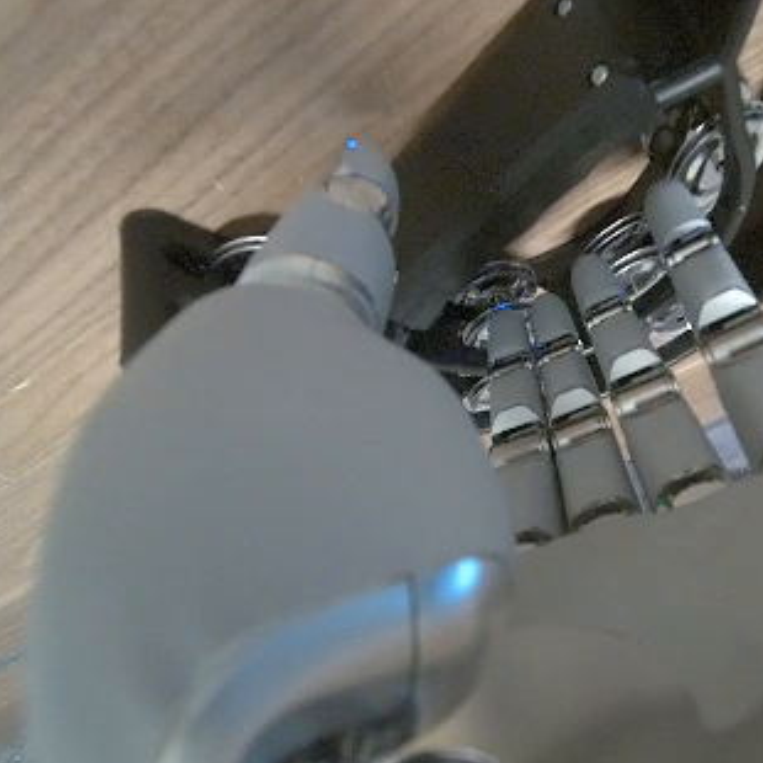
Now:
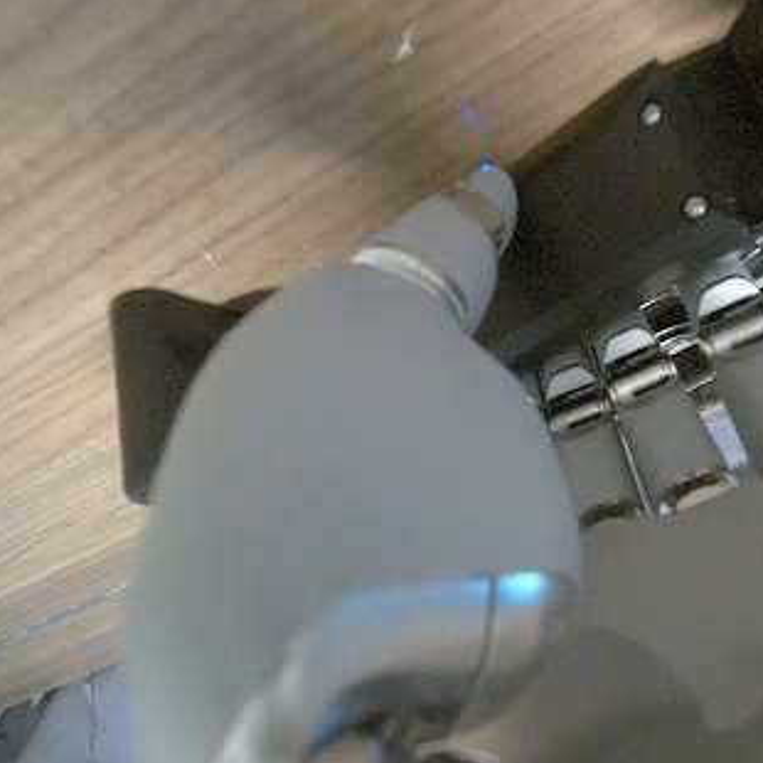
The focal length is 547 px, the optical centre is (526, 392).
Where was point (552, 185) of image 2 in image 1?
[494, 93]
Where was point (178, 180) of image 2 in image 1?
[189, 108]
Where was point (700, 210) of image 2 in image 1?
[604, 76]
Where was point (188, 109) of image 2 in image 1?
[190, 39]
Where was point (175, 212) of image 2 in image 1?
[190, 140]
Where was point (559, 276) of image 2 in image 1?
[497, 163]
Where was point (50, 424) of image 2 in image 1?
[105, 361]
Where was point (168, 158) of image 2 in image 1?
[179, 86]
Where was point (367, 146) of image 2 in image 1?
[340, 74]
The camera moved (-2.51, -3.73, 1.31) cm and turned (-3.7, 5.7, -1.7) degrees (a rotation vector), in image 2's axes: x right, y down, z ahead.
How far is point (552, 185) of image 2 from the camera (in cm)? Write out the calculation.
In image 1: (494, 93)
Lens distortion: small, but non-square pixels can throw off triangulation
Depth ≈ 11.9 cm
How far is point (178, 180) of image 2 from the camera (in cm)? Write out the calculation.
In image 1: (189, 108)
Lens distortion: small, but non-square pixels can throw off triangulation
Depth ≈ 11.0 cm
